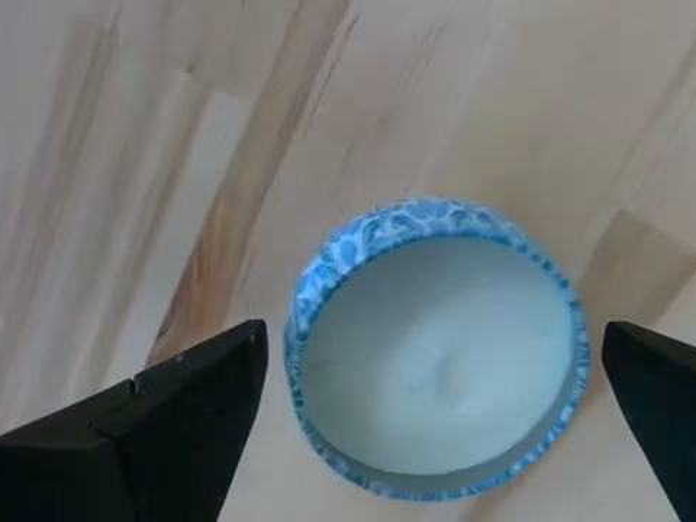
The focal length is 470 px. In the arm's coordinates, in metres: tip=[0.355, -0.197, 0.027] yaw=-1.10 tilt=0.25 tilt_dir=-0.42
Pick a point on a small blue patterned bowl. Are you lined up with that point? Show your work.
Small blue patterned bowl: pixel (435, 355)
Spot straight below the gripper: (435, 347)
Offset right in the picture ≈ -0.001 m
Offset up in the picture ≈ 0.000 m
Picture right, in the arm's axes = (cos(yaw), sin(yaw)) = (cos(-1.10), sin(-1.10)) = (0.454, -0.891)
Picture up, in the arm's axes = (-sin(yaw), cos(yaw)) = (0.891, 0.454)
Move = offset right · picture right + offset up · picture up = -0.001 · (0.454, -0.891) + 0.000 · (0.891, 0.454) = (0.000, 0.001) m
Target = tip + move = (0.355, -0.197) + (0.000, 0.001) = (0.355, -0.196) m
Length of the move = √(0.000² + 0.001²) = 0.001 m
Lined up (within 0.02 m)? 0.001 < 0.02, so yes
